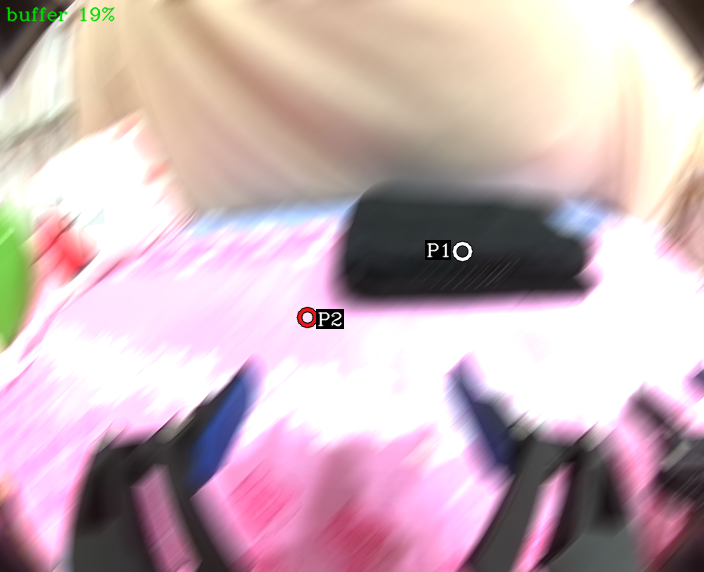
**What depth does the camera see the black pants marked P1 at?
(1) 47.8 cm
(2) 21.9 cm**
(2) 21.9 cm

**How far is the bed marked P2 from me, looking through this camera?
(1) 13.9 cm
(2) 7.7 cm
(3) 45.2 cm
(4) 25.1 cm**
(4) 25.1 cm

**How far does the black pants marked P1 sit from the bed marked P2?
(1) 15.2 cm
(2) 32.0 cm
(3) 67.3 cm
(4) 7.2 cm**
(1) 15.2 cm

